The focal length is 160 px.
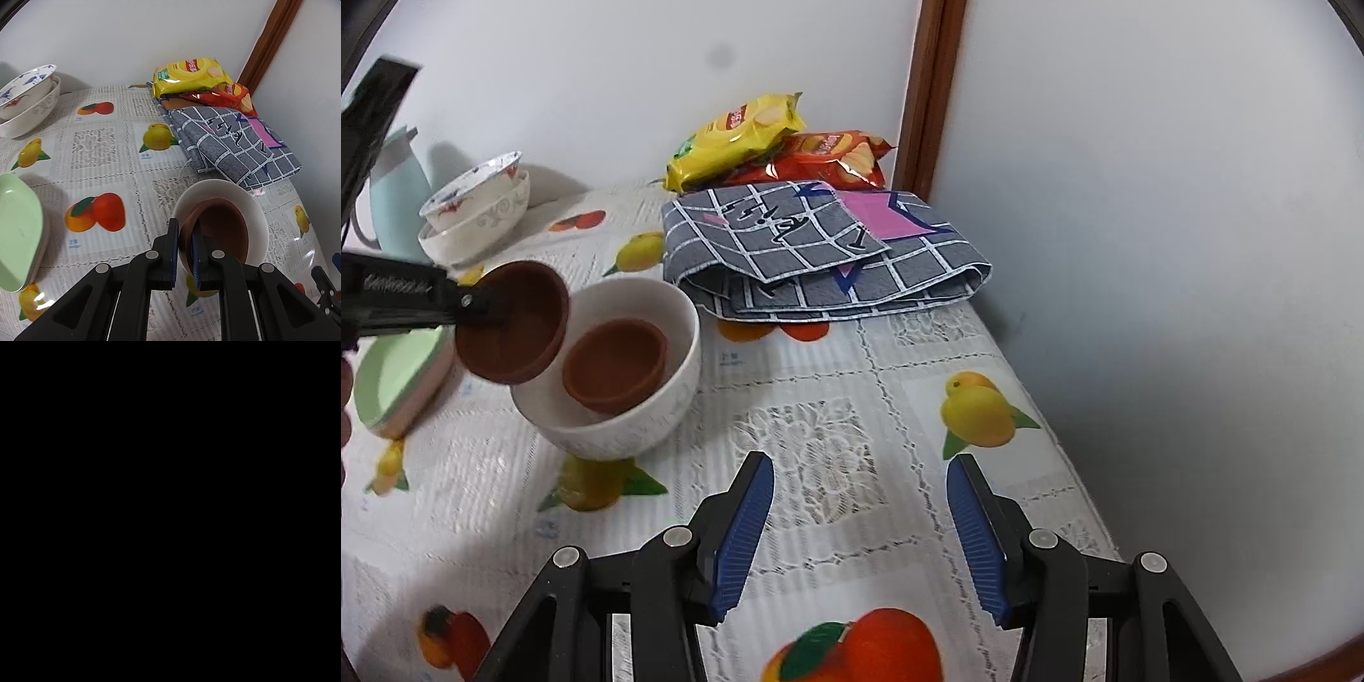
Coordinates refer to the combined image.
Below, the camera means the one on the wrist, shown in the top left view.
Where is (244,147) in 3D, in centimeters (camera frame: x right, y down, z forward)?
(14.2, -4.7, 28.8)

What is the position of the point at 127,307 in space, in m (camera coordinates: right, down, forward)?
(-0.016, 0.046, 0.039)

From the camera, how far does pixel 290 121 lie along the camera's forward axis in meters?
0.389

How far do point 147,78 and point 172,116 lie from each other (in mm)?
232

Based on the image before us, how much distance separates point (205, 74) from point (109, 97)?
0.230 m

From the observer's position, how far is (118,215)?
194 mm

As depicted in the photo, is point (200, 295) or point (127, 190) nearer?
point (200, 295)

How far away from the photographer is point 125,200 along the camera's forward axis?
0.207 m

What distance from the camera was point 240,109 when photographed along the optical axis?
354mm

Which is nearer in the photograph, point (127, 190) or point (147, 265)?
point (147, 265)

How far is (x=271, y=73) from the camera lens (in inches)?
15.94

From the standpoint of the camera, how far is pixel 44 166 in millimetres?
204

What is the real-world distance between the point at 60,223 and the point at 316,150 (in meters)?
0.590

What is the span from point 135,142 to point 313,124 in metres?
0.474

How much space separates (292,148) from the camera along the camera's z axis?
15.76 inches

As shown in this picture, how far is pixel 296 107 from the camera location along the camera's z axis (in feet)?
1.161

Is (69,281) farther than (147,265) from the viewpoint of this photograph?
Yes
